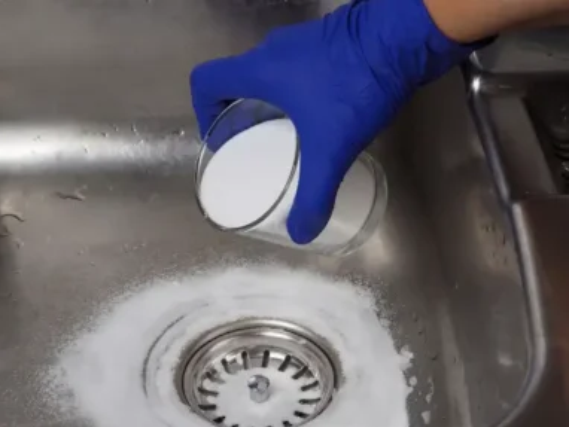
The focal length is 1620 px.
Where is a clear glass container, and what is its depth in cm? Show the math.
Pixel: (273, 180)
Edge pixels: (201, 149), (377, 223)
Apparent size = √((377 − 201)² + (223 − 149)²) = 191 px
Actual size ≈ 9.1 cm
Depth = focal length × actual size ÷ apparent size = 1620 × 9.1 ÷ 191 = 77.2 cm
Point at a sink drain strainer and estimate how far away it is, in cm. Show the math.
Pixel: (258, 377)
Edge pixels: (176, 378), (337, 374)
Apparent size = √((337 − 176)² + (378 − 374)²) = 161 px
Actual size ≈ 8.6 cm
Depth = focal length × actual size ÷ apparent size = 1620 × 8.6 ÷ 161 = 86.5 cm
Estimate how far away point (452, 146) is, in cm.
84.5
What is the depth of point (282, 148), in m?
0.77
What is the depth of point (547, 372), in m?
0.66
